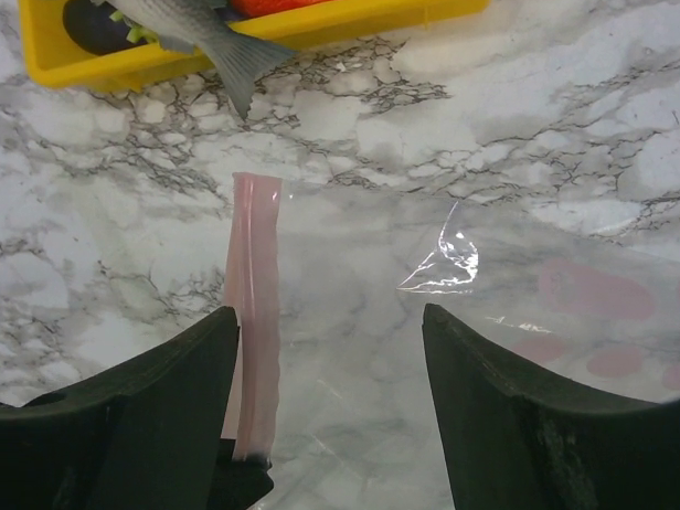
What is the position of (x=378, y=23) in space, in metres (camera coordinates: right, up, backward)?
(0.029, 0.176, -0.330)

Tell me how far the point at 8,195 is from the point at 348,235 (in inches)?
13.27

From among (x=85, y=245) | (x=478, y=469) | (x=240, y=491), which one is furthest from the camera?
(x=85, y=245)

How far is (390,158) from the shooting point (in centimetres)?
34.6

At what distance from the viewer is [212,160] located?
376mm

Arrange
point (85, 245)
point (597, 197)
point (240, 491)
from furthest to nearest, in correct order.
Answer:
point (85, 245) > point (597, 197) > point (240, 491)

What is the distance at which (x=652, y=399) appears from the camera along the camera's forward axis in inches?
12.15

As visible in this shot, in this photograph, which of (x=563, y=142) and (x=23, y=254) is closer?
(x=563, y=142)

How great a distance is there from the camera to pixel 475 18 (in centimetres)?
33.2

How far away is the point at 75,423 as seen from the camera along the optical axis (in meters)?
0.062

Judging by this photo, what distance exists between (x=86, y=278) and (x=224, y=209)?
0.500 ft

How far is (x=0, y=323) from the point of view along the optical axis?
0.424 m

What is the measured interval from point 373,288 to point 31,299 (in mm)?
331

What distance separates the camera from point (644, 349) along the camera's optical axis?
1.016ft

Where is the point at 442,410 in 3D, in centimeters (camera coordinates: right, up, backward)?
(2.8, -4.3, -11.9)

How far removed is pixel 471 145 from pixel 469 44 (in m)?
0.078

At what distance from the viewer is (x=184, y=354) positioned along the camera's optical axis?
0.335 feet

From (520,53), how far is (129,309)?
0.392m

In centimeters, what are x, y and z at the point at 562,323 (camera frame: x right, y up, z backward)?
(16.7, -5.2, -32.1)

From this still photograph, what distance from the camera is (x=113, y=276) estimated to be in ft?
1.303

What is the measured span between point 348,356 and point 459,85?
0.231 meters

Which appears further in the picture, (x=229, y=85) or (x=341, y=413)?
(x=341, y=413)

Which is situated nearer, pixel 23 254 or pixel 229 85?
pixel 229 85
